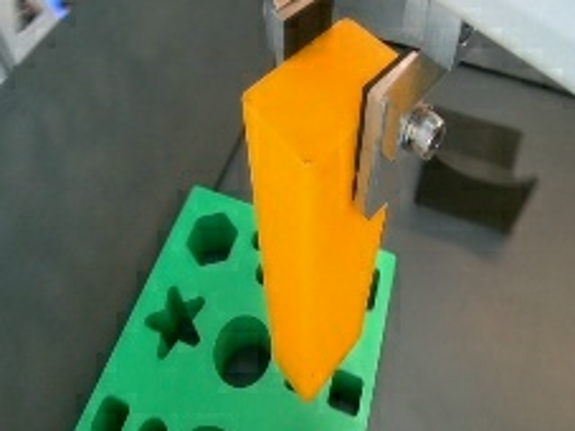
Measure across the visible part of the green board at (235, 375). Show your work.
Physical size ≈ 22.7 cm
Endpoints: (122, 336), (366, 421)
Apparent size = √((366 - 122)² + (421 - 336)²) = 258 px
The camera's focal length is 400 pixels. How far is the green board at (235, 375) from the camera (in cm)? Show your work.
Distance from the camera = focal length · physical size / apparent size = 400 · 22.7 / 258 = 35.2 cm
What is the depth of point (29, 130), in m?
0.356
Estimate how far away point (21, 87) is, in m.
0.356
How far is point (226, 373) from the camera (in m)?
0.398
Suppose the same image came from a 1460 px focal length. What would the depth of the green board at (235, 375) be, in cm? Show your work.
Distance from the camera = focal length · physical size / apparent size = 1460 · 22.7 / 258 = 128.5 cm
